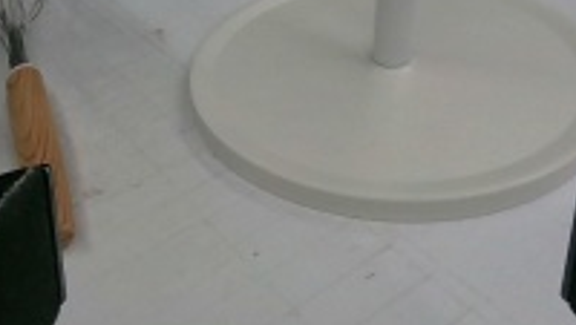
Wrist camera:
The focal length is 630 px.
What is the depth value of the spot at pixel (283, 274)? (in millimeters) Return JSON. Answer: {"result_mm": 232}
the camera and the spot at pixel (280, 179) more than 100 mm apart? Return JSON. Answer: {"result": true}
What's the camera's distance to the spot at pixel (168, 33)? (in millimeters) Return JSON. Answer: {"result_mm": 385}
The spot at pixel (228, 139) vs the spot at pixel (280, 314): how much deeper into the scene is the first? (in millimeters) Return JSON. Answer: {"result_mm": 63}
